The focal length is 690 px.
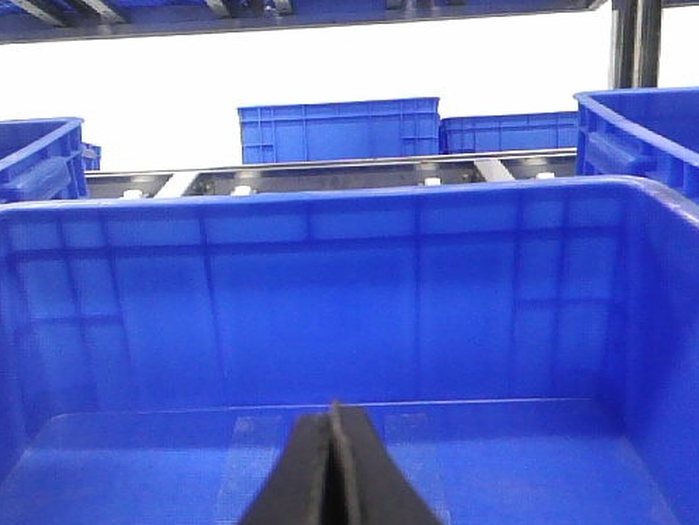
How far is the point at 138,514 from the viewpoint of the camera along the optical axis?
0.412 meters

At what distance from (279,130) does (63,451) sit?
115.4 centimetres

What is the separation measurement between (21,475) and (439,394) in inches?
11.25

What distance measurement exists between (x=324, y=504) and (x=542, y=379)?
43.4 centimetres

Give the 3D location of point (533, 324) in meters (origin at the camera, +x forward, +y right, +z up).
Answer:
(0.478, 0.125, -0.042)

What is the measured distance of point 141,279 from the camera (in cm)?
46.2

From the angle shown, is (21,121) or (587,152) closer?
(587,152)

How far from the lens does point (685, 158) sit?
0.494 m

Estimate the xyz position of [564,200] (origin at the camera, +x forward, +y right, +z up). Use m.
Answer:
(0.447, 0.136, 0.039)

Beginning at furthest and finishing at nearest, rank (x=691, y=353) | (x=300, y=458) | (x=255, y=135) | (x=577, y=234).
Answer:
(x=255, y=135) → (x=577, y=234) → (x=691, y=353) → (x=300, y=458)

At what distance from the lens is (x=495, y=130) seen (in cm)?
189.2

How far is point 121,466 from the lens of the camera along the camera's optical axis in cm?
45.0

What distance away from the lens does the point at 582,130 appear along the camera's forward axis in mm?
726

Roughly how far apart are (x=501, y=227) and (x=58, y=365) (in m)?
0.322

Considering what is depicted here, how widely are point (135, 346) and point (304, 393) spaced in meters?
0.124

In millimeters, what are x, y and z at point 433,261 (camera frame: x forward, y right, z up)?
(459, 55, 1)

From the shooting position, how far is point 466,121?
1.897m

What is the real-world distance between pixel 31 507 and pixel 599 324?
383mm

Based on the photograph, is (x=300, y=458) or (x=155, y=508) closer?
(x=300, y=458)

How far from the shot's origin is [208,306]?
1.541 ft

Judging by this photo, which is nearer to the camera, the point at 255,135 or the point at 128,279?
the point at 128,279

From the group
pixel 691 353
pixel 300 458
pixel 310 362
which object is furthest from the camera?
pixel 310 362

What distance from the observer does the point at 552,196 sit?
0.446 meters
